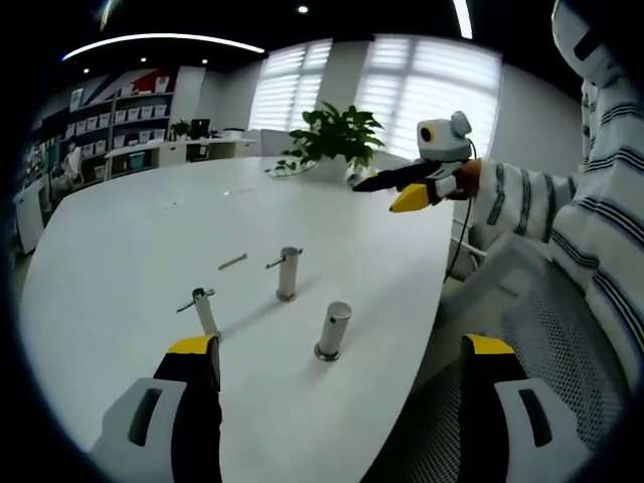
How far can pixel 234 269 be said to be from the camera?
27.4cm

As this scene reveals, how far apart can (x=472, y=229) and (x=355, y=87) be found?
229.3cm

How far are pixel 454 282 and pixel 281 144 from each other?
1.43 meters

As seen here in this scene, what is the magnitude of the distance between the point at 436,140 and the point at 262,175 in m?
0.70

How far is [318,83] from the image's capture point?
99.44 inches

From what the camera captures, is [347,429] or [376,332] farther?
[376,332]

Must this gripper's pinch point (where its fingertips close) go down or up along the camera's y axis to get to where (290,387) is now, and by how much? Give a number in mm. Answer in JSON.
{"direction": "down", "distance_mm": 65}

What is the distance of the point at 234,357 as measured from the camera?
16.3 cm

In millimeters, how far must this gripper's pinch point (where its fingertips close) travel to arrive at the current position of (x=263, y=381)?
97

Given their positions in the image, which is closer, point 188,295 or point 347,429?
point 347,429

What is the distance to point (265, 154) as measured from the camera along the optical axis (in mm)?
1308

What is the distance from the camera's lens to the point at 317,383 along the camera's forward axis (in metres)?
0.16

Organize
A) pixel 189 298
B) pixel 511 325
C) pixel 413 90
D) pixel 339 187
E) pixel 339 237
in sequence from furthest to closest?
pixel 413 90
pixel 339 187
pixel 339 237
pixel 189 298
pixel 511 325

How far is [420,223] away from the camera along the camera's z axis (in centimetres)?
64.7

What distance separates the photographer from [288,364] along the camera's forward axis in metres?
0.17

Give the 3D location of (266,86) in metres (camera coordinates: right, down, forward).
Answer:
(-1.353, -3.068, 3.065)

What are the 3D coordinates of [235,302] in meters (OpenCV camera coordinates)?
(-0.118, 0.066, 0.223)

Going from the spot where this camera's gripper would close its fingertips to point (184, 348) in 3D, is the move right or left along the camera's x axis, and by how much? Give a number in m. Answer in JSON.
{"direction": "left", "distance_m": 0.072}

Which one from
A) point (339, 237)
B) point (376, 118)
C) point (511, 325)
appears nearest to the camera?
point (511, 325)

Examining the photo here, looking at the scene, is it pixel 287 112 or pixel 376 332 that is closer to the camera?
pixel 376 332

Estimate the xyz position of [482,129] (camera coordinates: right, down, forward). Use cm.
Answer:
(159.2, -127.7, 166.1)

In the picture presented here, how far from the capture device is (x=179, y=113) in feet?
10.22

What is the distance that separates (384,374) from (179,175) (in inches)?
34.90

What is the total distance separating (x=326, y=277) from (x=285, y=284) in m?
0.08

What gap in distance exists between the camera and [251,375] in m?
0.15

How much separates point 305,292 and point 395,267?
184 millimetres

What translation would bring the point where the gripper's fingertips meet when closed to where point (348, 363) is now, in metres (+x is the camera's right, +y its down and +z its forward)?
(0.008, 0.058, 0.073)
